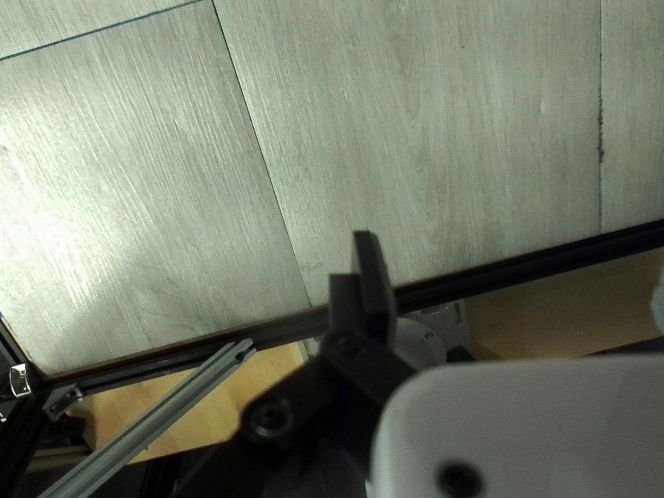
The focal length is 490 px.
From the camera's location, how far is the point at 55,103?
0.41 metres

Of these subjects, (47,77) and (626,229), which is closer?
(47,77)

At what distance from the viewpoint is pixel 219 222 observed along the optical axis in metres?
0.47

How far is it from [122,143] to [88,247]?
0.365 feet

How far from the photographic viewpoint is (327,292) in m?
0.52

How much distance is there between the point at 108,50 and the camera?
394mm

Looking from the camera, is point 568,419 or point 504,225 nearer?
point 568,419

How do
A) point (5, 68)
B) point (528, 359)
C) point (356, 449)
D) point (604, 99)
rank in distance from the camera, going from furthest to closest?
1. point (528, 359)
2. point (604, 99)
3. point (5, 68)
4. point (356, 449)

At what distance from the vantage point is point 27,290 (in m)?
0.48

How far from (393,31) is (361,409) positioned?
372mm

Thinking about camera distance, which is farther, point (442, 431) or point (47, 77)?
point (47, 77)

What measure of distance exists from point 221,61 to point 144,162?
11.3 centimetres

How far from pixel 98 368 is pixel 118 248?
0.483 ft

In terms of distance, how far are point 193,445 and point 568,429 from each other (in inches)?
24.07

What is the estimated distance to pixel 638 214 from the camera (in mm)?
509

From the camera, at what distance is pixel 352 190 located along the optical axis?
469 millimetres

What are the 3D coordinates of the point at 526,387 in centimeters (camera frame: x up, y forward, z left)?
(-2.2, 8.1, -3.1)

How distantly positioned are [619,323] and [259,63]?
1.582ft

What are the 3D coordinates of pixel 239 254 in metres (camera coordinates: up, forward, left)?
(-0.006, 0.488, 0.092)

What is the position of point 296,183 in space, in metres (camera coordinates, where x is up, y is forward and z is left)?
(0.061, 0.460, 0.033)

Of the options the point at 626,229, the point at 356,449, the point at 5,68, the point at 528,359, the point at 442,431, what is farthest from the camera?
the point at 528,359

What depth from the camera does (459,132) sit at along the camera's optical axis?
0.45 meters

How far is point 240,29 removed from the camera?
0.40 meters
